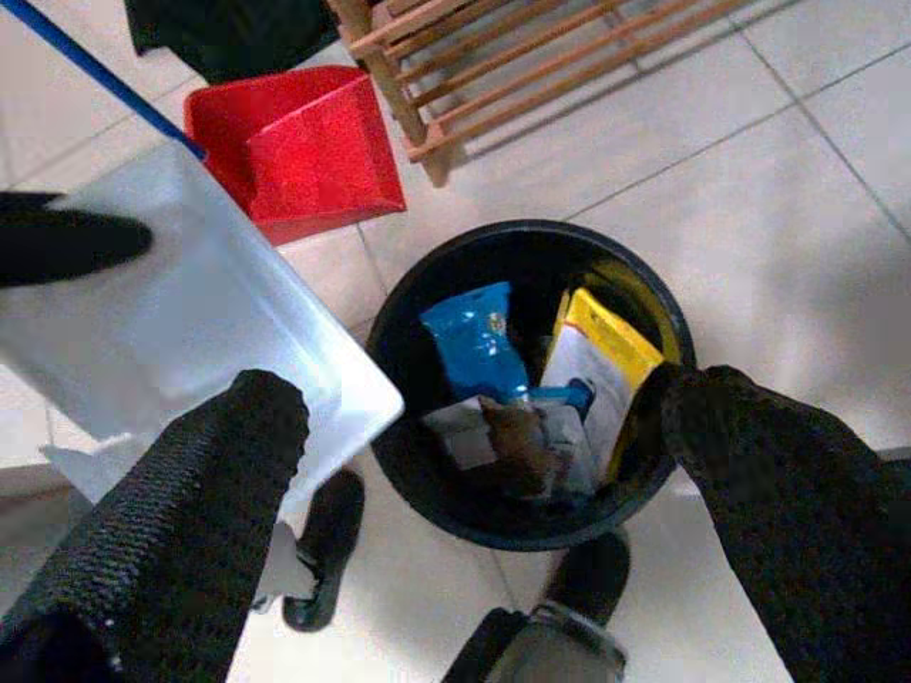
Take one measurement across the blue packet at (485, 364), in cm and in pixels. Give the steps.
Real size: about 10.7 cm
Endpoints: (462, 295), (498, 402)
Apparent size = sqrt((498 - 462)^2 + (402 - 295)^2) = 113 px
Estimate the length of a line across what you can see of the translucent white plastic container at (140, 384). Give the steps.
Real size: about 12.0 cm
Endpoints: (52, 461), (283, 261)
Apparent size = sqrt((283 - 52)^2 + (461 - 261)^2) = 306 px
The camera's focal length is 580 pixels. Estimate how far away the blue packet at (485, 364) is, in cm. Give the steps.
Distance from the camera = focal length * real size / apparent size = 580 * 10.7 / 113 = 54.9 cm
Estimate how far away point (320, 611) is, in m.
0.63
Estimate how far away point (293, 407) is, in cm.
9.8
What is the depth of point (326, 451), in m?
0.26
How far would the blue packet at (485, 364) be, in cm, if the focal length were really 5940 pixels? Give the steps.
Distance from the camera = focal length * real size / apparent size = 5940 * 10.7 / 113 = 562.5 cm
